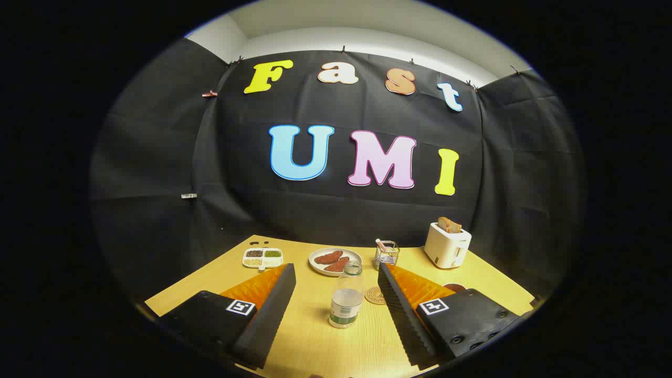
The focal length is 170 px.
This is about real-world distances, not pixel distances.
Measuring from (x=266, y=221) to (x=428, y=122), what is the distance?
1.115m

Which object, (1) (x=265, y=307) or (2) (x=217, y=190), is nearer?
(1) (x=265, y=307)

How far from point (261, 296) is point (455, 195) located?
1.113 meters

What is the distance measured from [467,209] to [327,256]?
0.959 m

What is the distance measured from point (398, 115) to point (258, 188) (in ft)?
2.858

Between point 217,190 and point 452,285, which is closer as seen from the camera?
point 452,285

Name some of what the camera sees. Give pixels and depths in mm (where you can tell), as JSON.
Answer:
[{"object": "counter", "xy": [315, 336]}, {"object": "bottle", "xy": [346, 296], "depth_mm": 254}]

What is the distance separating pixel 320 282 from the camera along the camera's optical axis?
0.486 m

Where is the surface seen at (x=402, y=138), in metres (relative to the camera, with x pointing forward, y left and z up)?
(0.821, -0.328, 0.346)

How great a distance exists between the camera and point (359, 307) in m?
0.269

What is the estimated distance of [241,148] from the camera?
2.508 feet

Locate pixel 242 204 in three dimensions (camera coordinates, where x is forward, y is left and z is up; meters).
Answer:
(0.803, 0.520, -0.051)

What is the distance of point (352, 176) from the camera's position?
0.816 metres

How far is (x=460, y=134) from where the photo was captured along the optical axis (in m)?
0.867

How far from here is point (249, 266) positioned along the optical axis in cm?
49.5

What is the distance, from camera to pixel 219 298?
0.203ft

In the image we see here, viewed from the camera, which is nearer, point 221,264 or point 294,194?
point 221,264

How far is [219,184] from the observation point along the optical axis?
765 millimetres
